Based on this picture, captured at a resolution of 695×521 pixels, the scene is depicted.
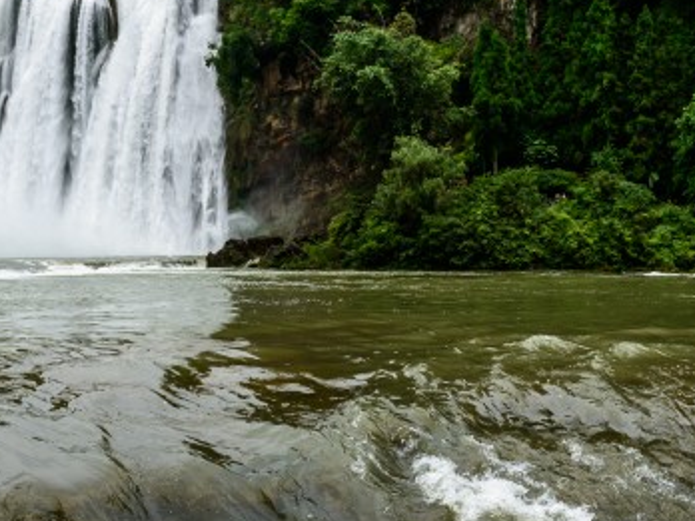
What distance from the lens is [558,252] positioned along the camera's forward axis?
1712 centimetres

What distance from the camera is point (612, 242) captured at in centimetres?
1678

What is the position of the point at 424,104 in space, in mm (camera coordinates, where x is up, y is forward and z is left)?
(4523, 21355, -2474)

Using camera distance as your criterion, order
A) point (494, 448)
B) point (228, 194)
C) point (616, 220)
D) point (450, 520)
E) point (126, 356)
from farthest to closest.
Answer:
point (228, 194)
point (616, 220)
point (126, 356)
point (494, 448)
point (450, 520)

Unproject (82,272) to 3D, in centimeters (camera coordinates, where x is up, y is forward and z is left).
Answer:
(-49, 1910, 658)

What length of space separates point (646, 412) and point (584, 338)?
217 centimetres

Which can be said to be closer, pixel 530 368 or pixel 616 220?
pixel 530 368

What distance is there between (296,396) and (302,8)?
22369 millimetres

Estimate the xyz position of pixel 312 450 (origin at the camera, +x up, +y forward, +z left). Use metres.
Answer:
(-1.32, 4.67, 0.22)

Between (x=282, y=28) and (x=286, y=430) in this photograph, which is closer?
(x=286, y=430)

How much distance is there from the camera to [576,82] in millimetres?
20942

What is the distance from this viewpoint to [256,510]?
4.12 metres

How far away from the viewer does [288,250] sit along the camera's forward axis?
20.7 m

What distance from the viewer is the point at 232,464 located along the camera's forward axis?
14.9 feet

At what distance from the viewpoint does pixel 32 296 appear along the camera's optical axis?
13498 millimetres

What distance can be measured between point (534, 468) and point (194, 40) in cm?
2723

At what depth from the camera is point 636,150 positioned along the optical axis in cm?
1941

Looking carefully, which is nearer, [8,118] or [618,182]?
[618,182]

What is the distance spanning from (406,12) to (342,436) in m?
21.7

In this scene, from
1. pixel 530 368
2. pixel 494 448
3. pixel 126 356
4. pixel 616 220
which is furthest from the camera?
pixel 616 220

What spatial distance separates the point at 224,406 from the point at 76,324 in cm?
488

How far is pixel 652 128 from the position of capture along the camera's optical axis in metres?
19.3

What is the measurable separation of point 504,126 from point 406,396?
56.1ft
